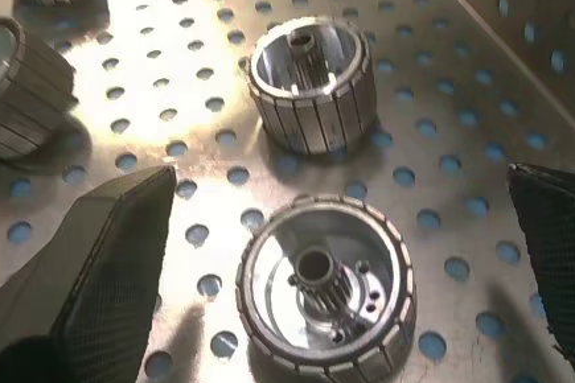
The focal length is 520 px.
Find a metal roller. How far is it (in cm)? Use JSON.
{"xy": [312, 81], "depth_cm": 15.8}
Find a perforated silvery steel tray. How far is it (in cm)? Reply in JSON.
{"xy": [156, 48], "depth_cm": 20.3}
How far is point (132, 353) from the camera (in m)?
0.08
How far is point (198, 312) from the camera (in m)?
0.13
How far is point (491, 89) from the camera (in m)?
0.17
